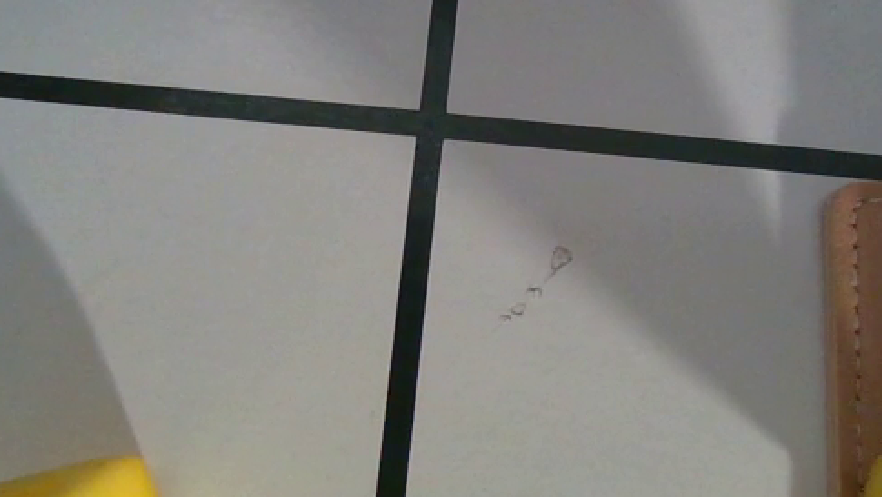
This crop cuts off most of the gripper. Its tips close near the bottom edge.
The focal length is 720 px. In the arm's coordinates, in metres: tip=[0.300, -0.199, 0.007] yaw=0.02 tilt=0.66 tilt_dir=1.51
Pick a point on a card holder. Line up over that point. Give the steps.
Card holder: pixel (877, 221)
Where the gripper would land: (505, 488)
Gap right in the picture: about 0.052 m
Gap up in the picture: about 0.036 m
Picture right, in the arm's axes = (cos(yaw), sin(yaw)) = (cos(0.02), sin(0.02)) = (1.000, 0.020)
Picture up, in the arm's axes = (-sin(yaw), cos(yaw)) = (-0.020, 1.000)
Move = gap right * picture right + gap up * picture up = 0.052 * (1.000, 0.020) + 0.036 * (-0.020, 1.000) = (0.051, 0.037) m
Goal = tip + move = (0.300, -0.199) + (0.051, 0.037) = (0.351, -0.162) m
Length of the move = sqrt(0.051^2 + 0.037^2) = 0.063 m
Lined up already (within 0.02 m)? 0.063 >= 0.02, so no
